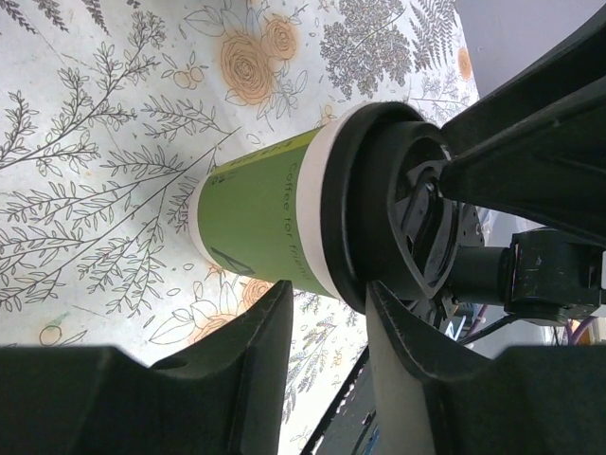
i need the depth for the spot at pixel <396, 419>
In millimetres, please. 78
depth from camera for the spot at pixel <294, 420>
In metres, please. 0.281
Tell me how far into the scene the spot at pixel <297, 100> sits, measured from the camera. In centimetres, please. 29.1
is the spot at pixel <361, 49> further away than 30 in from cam No
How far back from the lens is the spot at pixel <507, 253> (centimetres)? 39.6
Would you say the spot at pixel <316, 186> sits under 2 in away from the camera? No
